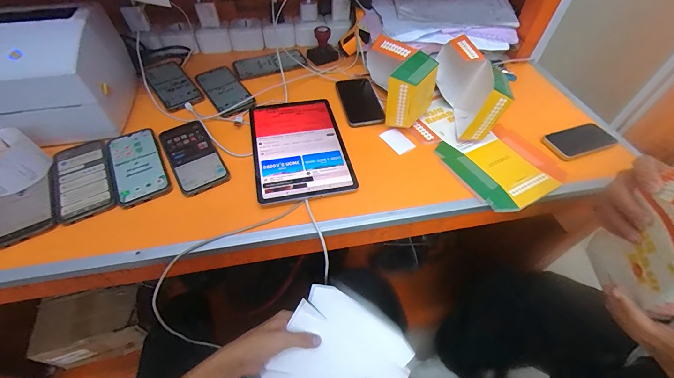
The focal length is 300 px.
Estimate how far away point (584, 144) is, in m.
0.579
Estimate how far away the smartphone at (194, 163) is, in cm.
54.1
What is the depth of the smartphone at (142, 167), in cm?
52.6
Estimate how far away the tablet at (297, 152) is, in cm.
56.2
